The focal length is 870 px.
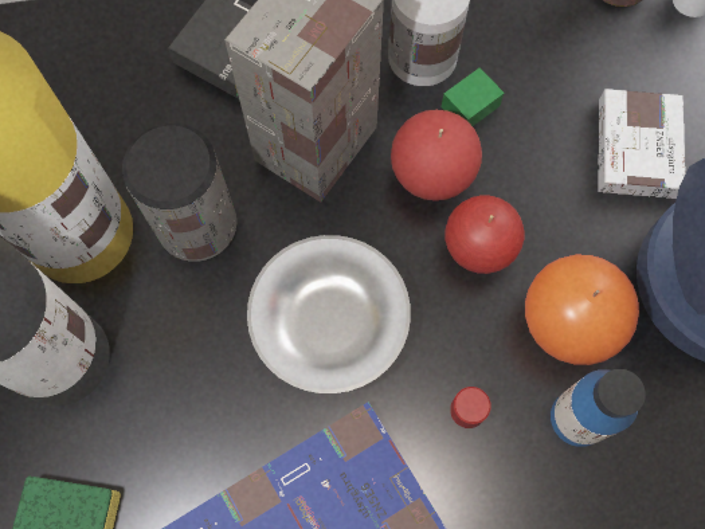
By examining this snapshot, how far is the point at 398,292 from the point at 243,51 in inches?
8.76

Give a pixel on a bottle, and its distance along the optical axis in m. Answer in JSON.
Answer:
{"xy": [598, 407], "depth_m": 0.573}

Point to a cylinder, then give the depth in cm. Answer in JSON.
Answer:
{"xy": [470, 407], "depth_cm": 64.7}

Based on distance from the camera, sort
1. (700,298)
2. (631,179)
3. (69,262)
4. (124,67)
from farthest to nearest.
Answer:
1. (124,67)
2. (631,179)
3. (69,262)
4. (700,298)

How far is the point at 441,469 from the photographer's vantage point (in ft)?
2.165

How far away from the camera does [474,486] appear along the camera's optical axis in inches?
25.82

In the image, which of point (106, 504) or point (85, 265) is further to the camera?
point (85, 265)

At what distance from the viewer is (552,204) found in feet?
2.383

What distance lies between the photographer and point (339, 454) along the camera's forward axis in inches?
25.58

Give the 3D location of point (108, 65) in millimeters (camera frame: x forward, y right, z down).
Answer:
(769, -216, -176)

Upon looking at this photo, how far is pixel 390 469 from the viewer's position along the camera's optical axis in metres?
0.646

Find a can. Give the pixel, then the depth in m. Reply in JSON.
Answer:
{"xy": [180, 191], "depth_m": 0.598}

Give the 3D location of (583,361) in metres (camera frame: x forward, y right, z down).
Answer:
(0.642, 0.169, 0.071)

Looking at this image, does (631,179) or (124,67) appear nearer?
(631,179)

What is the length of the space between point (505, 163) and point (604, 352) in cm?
19.0

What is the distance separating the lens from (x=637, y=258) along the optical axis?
28.02 inches

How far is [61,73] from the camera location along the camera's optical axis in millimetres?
766

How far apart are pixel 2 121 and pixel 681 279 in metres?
0.471

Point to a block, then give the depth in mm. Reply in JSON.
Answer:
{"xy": [473, 97], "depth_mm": 732}

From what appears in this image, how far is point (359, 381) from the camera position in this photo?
0.652m

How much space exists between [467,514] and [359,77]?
33.0cm
